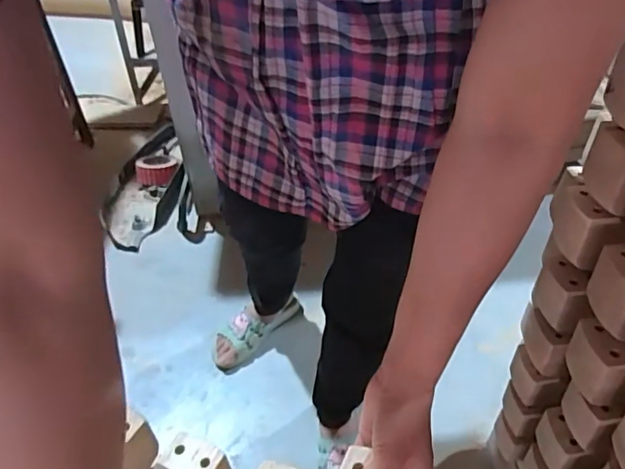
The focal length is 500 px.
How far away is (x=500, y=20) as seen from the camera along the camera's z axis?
0.904 ft

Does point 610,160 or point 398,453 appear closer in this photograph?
point 398,453

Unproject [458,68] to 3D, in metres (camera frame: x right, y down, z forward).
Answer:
(0.122, -0.138, 0.396)

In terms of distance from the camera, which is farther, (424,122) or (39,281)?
(424,122)

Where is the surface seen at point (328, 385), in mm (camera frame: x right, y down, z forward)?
(34, 272, 906)

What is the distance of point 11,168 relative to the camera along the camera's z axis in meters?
0.245

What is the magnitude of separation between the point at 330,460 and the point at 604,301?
0.625m

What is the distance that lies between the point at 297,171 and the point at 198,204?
0.896 metres

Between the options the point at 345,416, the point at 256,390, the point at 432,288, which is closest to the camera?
the point at 432,288

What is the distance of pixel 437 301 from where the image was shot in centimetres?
35.8

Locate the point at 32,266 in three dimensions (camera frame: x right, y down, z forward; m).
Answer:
(-0.132, 0.015, 0.267)

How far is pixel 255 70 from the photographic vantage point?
43.3cm

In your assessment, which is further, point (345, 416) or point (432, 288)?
point (345, 416)

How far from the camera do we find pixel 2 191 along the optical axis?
0.245 m

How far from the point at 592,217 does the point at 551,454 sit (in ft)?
1.039

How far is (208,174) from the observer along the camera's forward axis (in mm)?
1335

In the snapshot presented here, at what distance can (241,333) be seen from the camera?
111.9cm

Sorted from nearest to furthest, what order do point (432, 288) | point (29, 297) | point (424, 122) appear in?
point (29, 297) < point (432, 288) < point (424, 122)

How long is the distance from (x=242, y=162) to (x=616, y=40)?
0.433 metres

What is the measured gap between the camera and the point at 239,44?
42.0 cm

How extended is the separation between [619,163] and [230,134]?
41.1 centimetres

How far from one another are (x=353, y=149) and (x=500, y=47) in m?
0.195

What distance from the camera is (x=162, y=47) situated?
1166 millimetres
